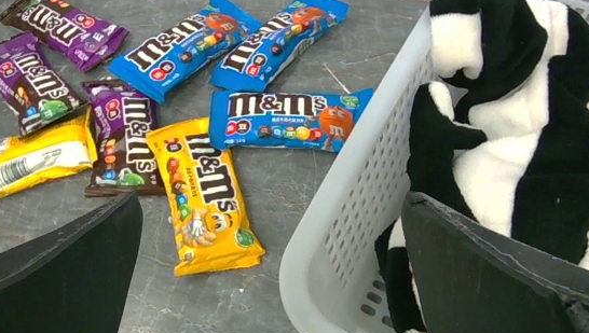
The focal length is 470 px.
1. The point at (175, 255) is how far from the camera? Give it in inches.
13.6 in
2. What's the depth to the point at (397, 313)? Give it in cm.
28.0 cm
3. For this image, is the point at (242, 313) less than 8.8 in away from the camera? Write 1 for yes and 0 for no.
0
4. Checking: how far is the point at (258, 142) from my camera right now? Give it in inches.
14.6 in
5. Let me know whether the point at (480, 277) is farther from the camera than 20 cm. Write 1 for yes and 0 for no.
0
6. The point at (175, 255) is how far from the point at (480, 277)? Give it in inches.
11.2 in
